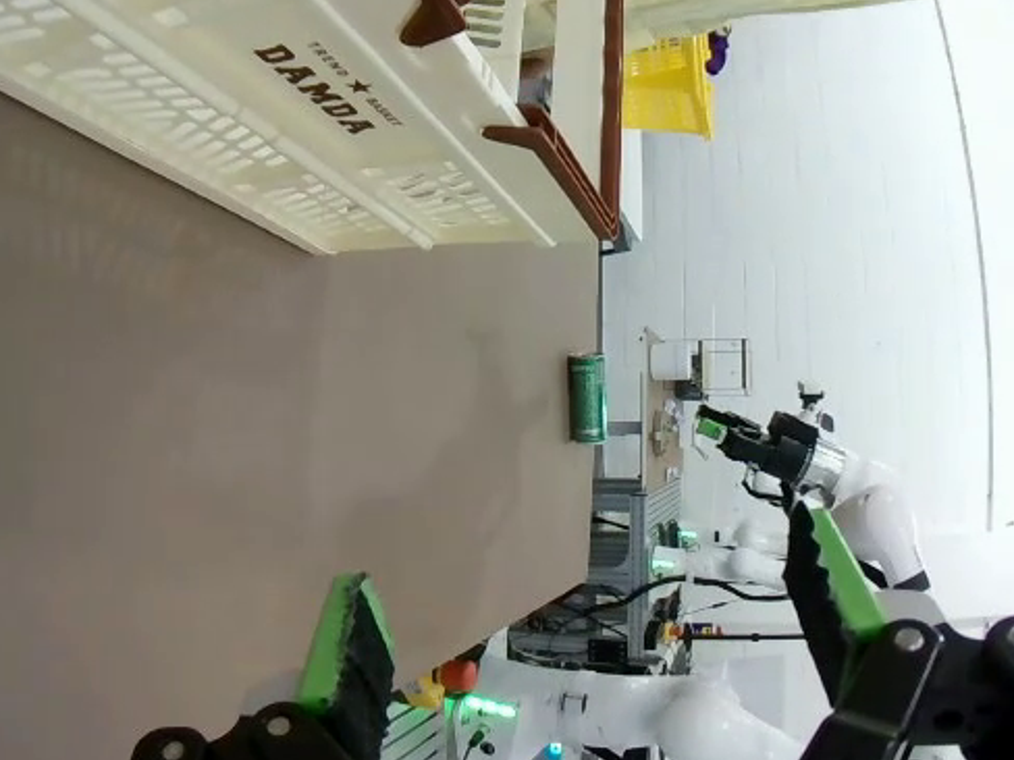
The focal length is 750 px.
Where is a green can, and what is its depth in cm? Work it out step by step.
Position in the image: (584, 368)
Edge pixels: (586, 353), (589, 443)
Size in the image = √((589 − 586)² + (443 − 353)²) = 90 px
Actual size ≈ 13.6 cm
Depth = focal length × actual size ÷ size in the image = 750 × 13.6 ÷ 90 = 113.3 cm
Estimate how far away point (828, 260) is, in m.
4.176
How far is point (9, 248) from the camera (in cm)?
26.3
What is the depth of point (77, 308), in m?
0.302
